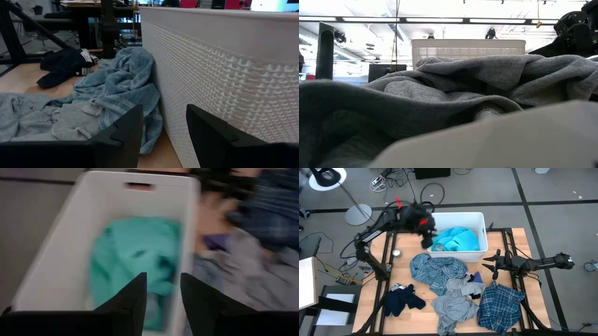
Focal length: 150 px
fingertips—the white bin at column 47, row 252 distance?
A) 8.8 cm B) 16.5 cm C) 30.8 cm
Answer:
C
